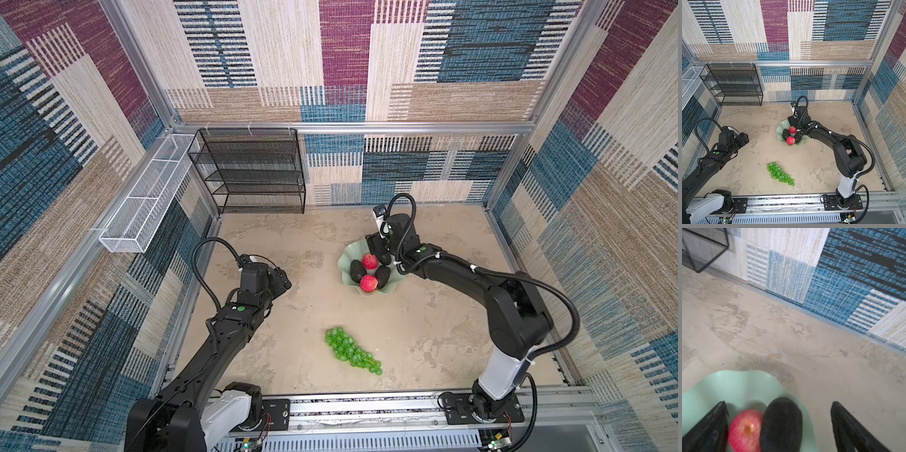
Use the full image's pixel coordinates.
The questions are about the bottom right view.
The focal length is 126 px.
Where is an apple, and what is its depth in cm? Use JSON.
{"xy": [745, 431], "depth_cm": 17.3}
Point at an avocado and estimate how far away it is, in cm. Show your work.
Position in the image: (781, 426)
Edges: (761, 424), (802, 424)
Apparent size = 802 − 761 = 41 px
Physical size ≈ 5.3 cm
Distance from the camera = focal length × physical size / apparent size = 126 × 5.3 / 41 = 16.3 cm
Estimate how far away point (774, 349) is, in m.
0.303
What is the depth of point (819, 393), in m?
0.265
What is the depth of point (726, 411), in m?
0.100
